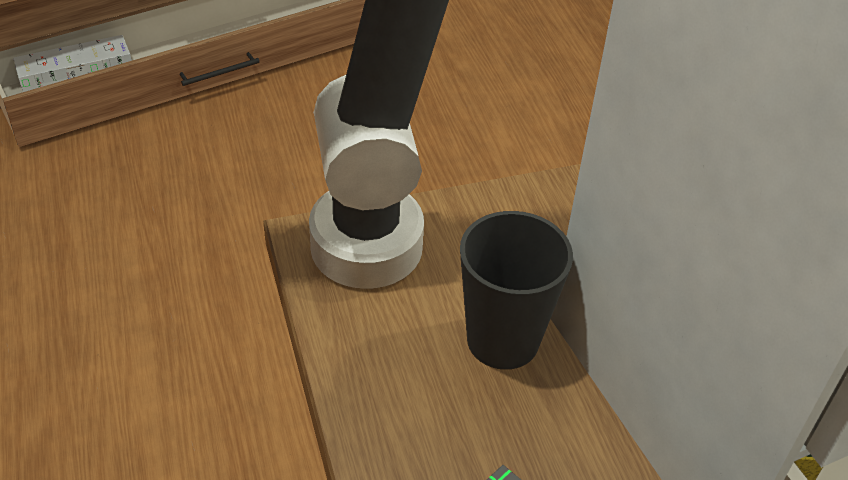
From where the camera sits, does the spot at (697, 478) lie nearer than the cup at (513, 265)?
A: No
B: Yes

B

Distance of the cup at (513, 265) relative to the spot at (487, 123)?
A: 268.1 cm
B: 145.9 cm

B

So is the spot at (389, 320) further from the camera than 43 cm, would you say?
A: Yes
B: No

A

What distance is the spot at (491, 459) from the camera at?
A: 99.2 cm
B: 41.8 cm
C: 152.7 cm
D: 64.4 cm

D

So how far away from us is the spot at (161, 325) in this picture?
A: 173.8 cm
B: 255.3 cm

A

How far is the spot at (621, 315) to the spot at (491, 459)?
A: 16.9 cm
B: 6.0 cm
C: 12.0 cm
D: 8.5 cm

C

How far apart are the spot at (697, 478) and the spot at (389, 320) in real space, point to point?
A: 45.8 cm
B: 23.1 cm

B

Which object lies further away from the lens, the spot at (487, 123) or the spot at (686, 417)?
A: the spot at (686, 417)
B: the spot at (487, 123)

B

